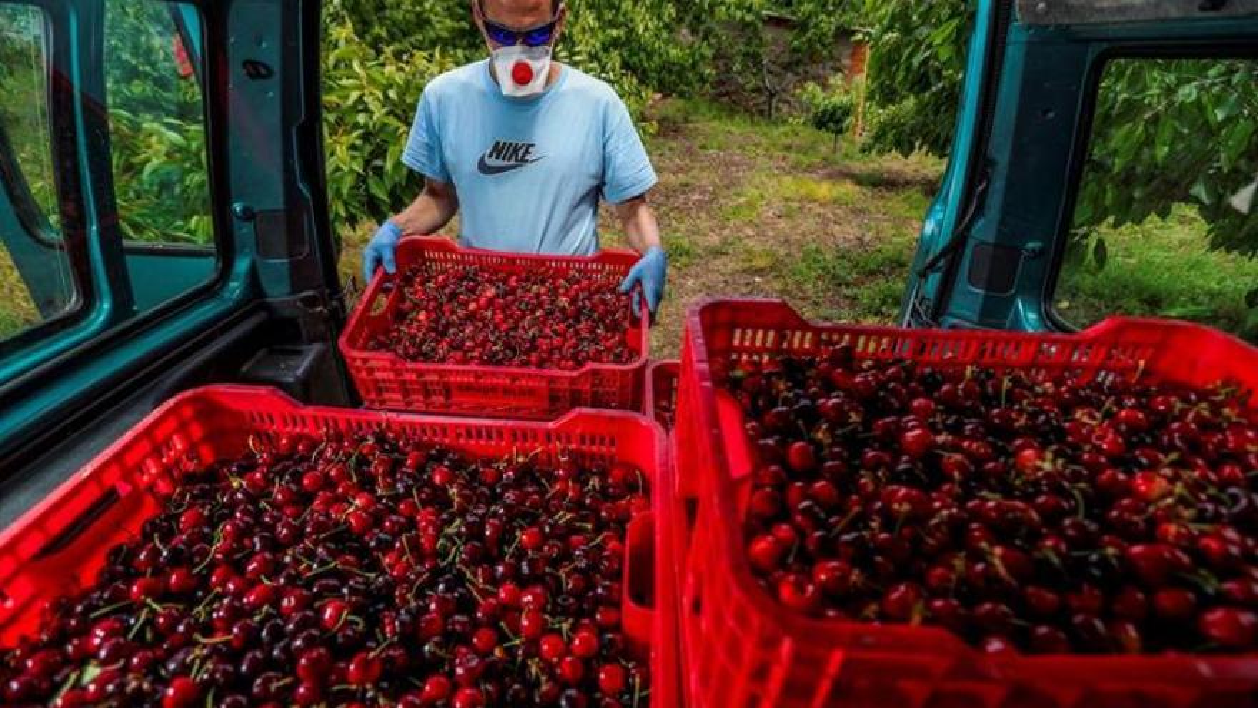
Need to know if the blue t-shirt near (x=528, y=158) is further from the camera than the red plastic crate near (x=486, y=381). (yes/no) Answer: yes
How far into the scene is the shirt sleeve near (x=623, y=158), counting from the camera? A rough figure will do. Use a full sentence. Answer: The distance from the camera to the shirt sleeve near (x=623, y=158) is 1.7 m.
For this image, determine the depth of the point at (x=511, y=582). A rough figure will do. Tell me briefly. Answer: The depth at the point at (x=511, y=582) is 1.0 m.
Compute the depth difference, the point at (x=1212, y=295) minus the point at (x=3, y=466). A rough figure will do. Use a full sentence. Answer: With the point at (x=3, y=466) set to zero depth, the point at (x=1212, y=295) sits at 0.7 m.
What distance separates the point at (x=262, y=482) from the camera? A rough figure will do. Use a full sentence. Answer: The z-distance from the camera to the point at (x=262, y=482) is 1.1 m.
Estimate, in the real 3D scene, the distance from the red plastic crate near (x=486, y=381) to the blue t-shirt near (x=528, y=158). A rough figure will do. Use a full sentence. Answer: From the red plastic crate near (x=486, y=381) to the blue t-shirt near (x=528, y=158) it is 0.6 m.
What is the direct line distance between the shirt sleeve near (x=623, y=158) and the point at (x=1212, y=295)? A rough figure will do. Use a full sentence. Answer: Measured in 3D, the distance from the shirt sleeve near (x=623, y=158) to the point at (x=1212, y=295) is 1.2 m.
